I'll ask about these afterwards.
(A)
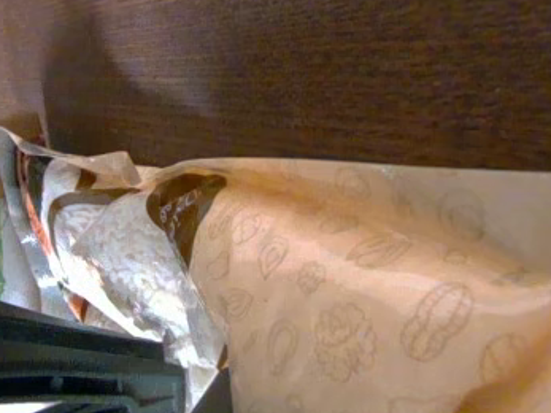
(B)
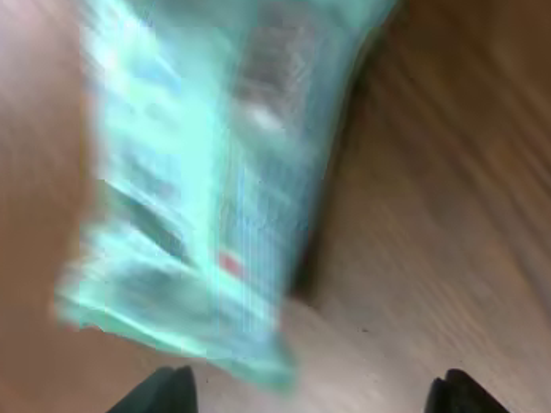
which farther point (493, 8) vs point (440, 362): point (440, 362)
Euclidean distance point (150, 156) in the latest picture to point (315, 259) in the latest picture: 61 millimeters
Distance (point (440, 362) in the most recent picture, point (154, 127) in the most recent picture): 114 millimeters
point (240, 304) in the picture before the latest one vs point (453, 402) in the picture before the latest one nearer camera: point (453, 402) in the picture before the latest one
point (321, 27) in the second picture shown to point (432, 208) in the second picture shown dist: 58 millimeters
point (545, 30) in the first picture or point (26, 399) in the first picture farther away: point (26, 399) in the first picture
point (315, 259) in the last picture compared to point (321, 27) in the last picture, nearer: point (321, 27) in the last picture
